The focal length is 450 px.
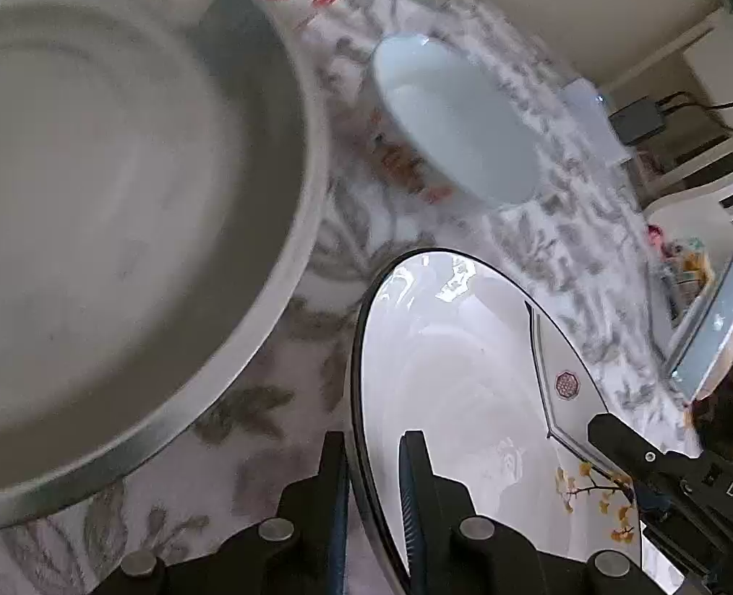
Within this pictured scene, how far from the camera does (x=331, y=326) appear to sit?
18.9 centimetres

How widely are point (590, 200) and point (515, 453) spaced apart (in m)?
0.298

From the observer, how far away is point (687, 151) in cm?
72.9

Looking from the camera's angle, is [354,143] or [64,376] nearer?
[64,376]

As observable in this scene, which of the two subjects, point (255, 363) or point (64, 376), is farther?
point (255, 363)

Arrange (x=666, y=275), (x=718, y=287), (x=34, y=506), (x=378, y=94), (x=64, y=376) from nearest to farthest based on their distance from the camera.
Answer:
1. (x=34, y=506)
2. (x=64, y=376)
3. (x=378, y=94)
4. (x=718, y=287)
5. (x=666, y=275)

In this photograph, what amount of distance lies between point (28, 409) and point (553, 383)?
0.755ft

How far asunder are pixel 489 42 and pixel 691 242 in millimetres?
415

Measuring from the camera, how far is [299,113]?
5.56 inches

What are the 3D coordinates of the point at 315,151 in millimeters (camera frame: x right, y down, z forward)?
(-16, -47, 137)

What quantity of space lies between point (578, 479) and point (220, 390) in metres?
0.191

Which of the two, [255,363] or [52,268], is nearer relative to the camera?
[52,268]

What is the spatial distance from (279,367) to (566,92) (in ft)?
1.646

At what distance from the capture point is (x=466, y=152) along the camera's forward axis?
253mm

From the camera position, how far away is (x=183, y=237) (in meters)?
0.142

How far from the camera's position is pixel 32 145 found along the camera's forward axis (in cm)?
11.7

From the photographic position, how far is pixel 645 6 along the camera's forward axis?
0.451 metres

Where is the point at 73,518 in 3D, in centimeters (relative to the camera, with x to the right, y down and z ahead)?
(-9.8, 7.1, 10.9)

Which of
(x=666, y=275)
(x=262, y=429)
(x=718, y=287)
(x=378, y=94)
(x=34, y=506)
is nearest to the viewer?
(x=34, y=506)

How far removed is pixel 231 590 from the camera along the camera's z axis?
5.9cm

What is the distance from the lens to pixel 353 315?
198 millimetres

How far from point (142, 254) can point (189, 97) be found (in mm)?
70

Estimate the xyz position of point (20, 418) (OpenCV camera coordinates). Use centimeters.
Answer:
(-9.8, 3.2, 9.4)
